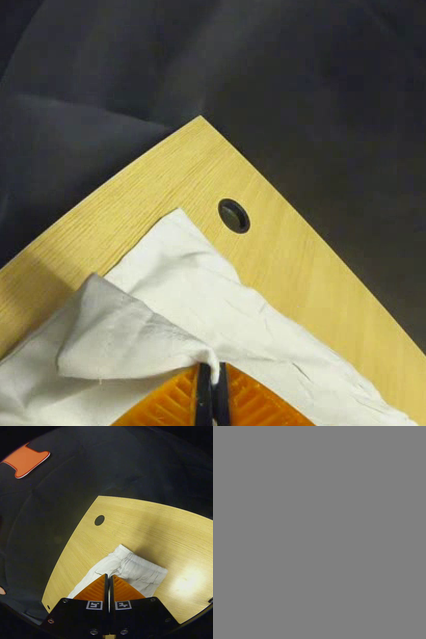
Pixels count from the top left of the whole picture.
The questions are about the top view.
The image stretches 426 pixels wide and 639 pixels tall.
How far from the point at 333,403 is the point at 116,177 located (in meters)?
0.439

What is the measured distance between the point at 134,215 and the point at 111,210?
0.027 meters

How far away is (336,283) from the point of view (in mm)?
572

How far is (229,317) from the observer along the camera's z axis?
0.338m

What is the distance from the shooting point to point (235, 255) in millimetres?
426

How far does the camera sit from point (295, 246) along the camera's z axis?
1.778ft

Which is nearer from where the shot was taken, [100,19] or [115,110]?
[100,19]

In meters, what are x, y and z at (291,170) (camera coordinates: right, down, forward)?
(0.135, -0.085, 0.558)

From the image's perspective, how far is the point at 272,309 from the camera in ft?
1.224

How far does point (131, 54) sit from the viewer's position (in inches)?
15.70

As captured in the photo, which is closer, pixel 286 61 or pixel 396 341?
pixel 286 61

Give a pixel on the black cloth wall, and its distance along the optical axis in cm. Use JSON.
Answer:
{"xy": [276, 28], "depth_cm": 37.4}

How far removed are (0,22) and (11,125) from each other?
0.189 meters

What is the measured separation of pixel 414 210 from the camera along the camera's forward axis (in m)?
0.483

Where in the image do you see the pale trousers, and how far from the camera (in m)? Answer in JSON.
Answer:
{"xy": [214, 314], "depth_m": 0.329}

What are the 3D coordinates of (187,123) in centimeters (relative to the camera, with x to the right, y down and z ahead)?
(-4.4, -17.7, 55.6)

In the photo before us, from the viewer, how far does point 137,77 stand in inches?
17.22

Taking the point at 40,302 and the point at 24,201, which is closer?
the point at 40,302

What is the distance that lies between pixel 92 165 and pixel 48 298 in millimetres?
336

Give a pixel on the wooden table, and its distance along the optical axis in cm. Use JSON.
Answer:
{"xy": [16, 310], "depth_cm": 21.7}
